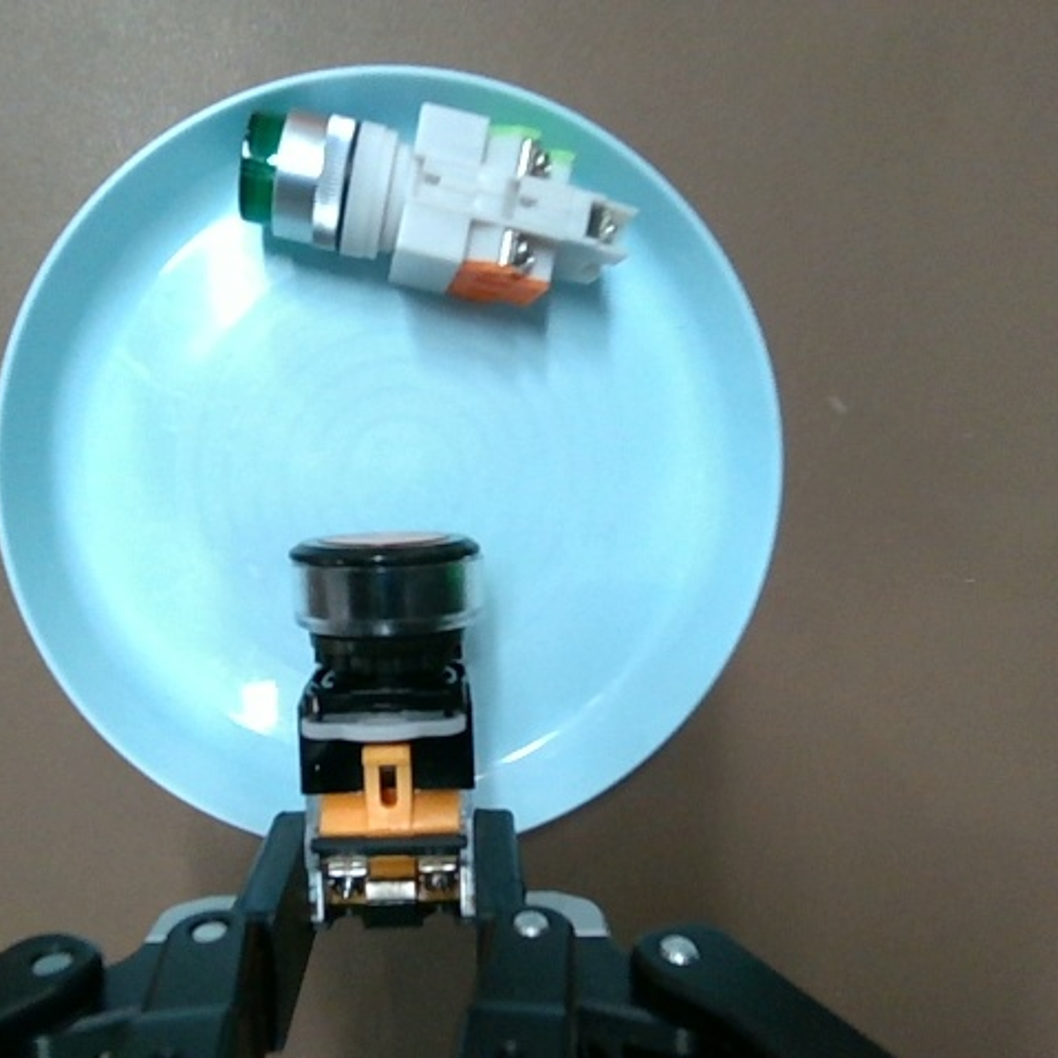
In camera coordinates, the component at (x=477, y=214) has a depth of 7 inches.
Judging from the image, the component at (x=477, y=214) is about 3 inches long.
